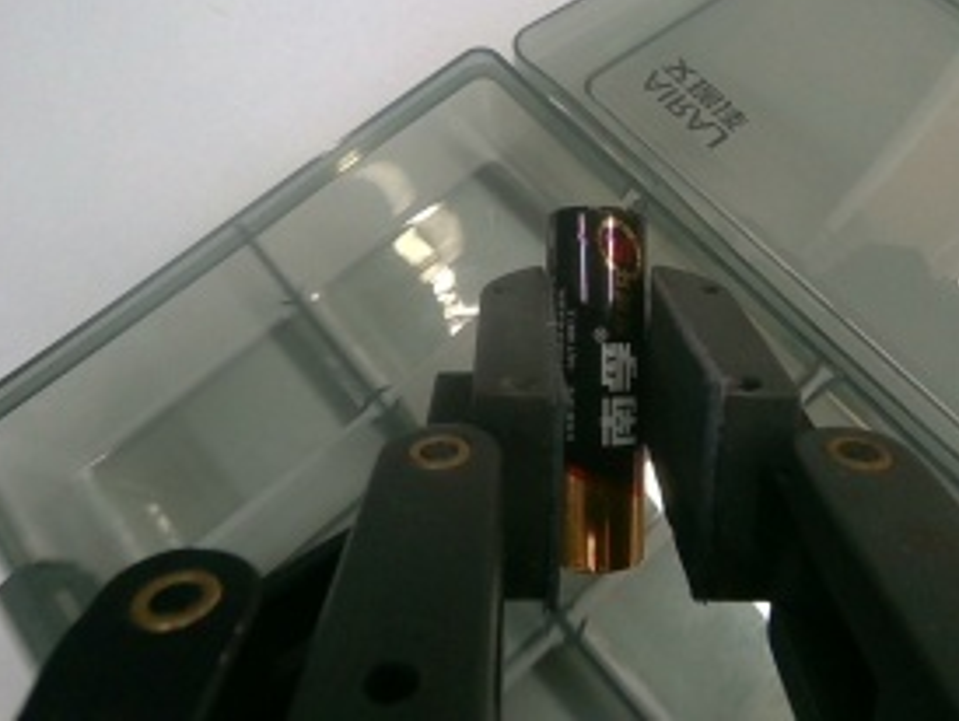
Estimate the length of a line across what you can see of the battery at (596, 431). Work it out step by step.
Physical size ≈ 5.1 cm
Edges: (596, 208), (596, 572)
Apparent size = 572 - 208 = 364 px
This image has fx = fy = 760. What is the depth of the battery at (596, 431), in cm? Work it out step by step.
Distance from the camera = focal length × physical size / apparent size = 760 × 5.1 / 364 = 10.6 cm
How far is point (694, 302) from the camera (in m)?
0.094
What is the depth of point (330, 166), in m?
0.155
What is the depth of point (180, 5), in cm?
22.1
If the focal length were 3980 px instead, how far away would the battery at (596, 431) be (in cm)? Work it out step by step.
Distance from the camera = focal length × physical size / apparent size = 3980 × 5.1 / 364 = 55.8 cm
